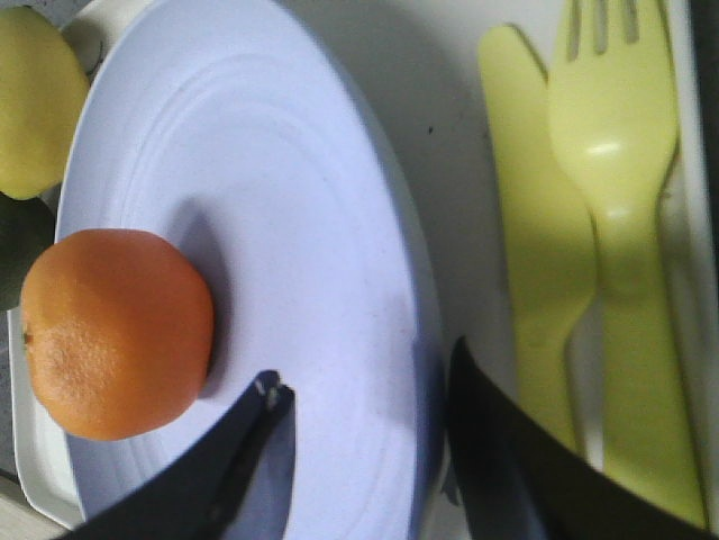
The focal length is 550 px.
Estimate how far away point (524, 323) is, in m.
0.138
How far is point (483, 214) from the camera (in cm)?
15.1
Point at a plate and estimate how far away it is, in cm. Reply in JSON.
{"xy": [228, 141], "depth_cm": 19.5}
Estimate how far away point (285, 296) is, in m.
0.174
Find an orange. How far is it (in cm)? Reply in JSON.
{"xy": [116, 304], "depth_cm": 17.1}
